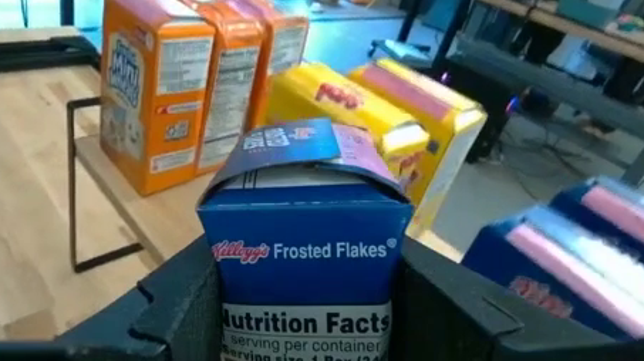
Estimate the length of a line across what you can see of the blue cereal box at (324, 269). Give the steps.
Real size: about 3.3 cm
Opposite edges: (219, 269), (395, 269)
Apparent size = 395 - 219 = 176 px
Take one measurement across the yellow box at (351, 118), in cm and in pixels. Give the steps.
Real size: about 8.3 cm
Opposite edges: (270, 82), (424, 152)
Apparent size = sqrt((424 - 270)^2 + (152 - 82)^2) = 169 px
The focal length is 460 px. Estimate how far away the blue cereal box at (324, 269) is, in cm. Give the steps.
Distance from the camera = focal length * real size / apparent size = 460 * 3.3 / 176 = 8.6 cm
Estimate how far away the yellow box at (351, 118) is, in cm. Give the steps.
Distance from the camera = focal length * real size / apparent size = 460 * 8.3 / 169 = 22.6 cm
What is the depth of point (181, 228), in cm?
30.8
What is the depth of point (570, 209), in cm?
19.7
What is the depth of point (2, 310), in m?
0.39
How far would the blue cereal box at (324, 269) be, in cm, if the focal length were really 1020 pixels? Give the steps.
Distance from the camera = focal length * real size / apparent size = 1020 * 3.3 / 176 = 19.1 cm
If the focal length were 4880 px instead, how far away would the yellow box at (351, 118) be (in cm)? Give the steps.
Distance from the camera = focal length * real size / apparent size = 4880 * 8.3 / 169 = 239.7 cm
